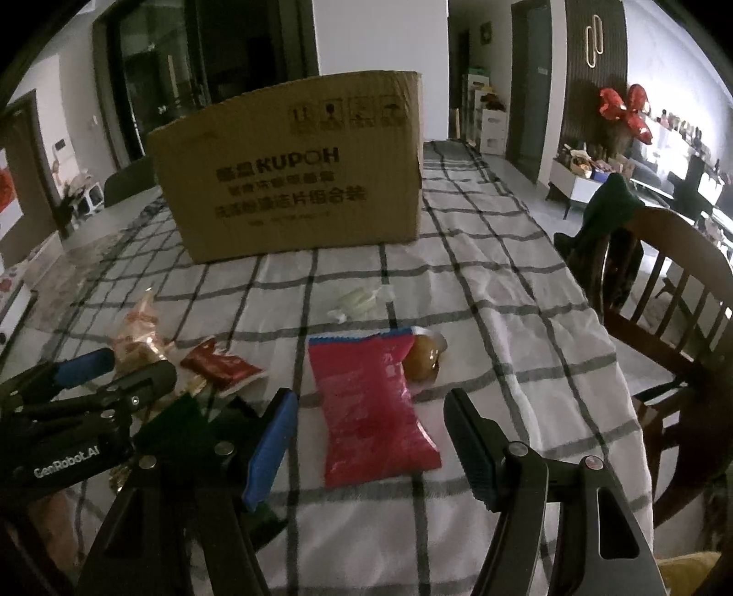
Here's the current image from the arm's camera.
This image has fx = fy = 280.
From where this photo was taken, how far away is the spot at 242,283?

~9.0 inches

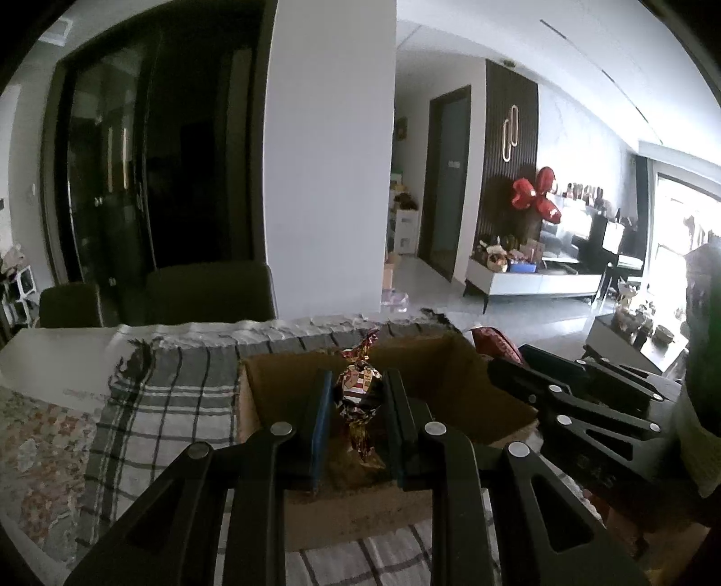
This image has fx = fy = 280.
From where this photo was taken, how far away is the spot at 349,211?

~49.6 inches

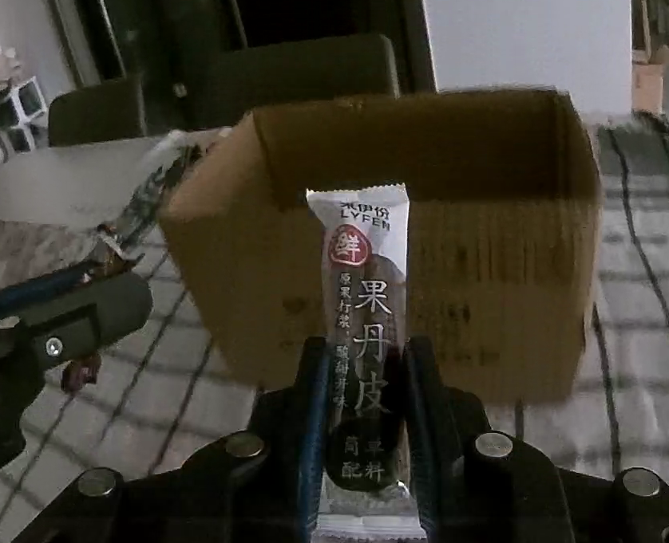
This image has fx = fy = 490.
From where this photo was taken, how far away is the spot at 437,21?

~48.6 inches

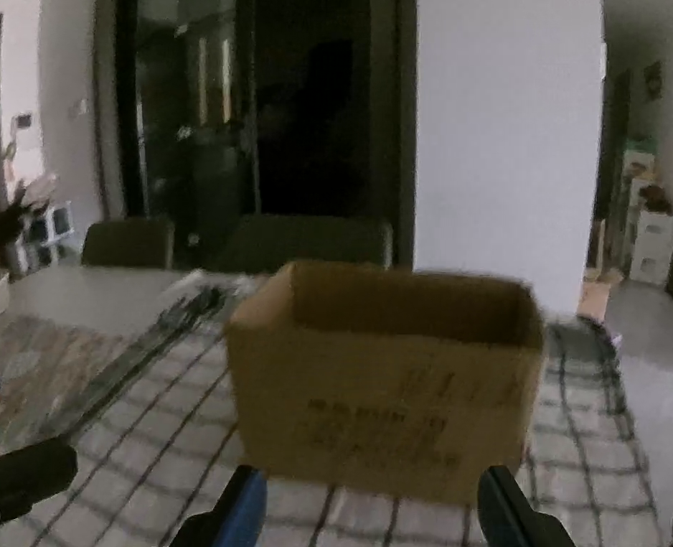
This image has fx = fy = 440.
From where this photo was taken, how far away is the spot at 536,286?

~55.5 inches

